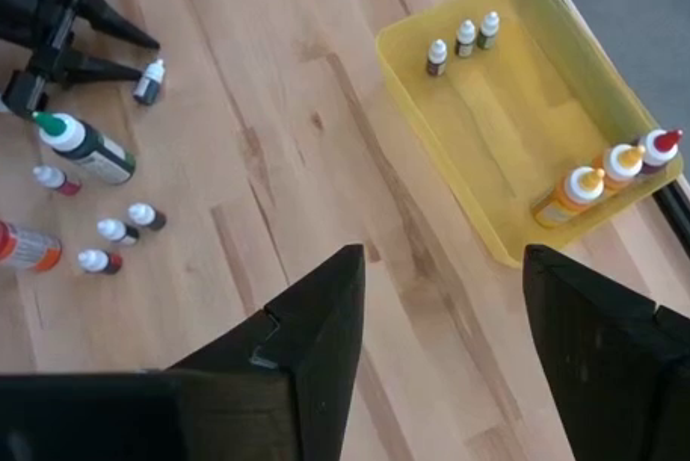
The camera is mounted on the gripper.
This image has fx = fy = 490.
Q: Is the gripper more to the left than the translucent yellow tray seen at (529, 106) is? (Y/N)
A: Y
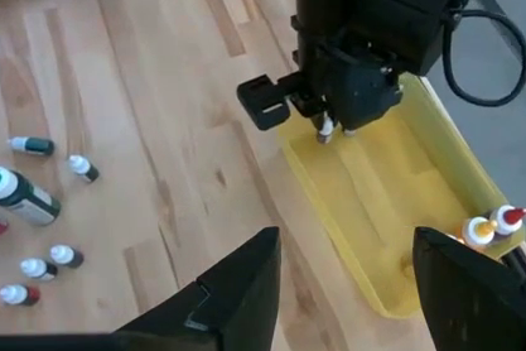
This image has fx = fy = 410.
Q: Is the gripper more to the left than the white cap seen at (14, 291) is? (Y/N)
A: N
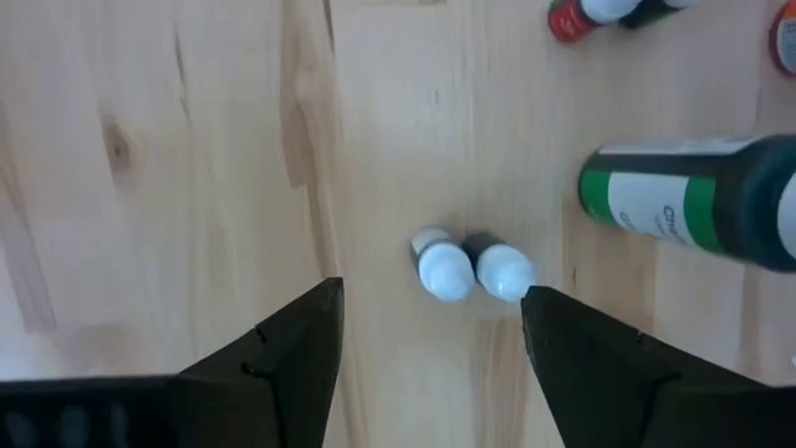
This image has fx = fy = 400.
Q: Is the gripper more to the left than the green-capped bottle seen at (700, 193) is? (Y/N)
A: Y
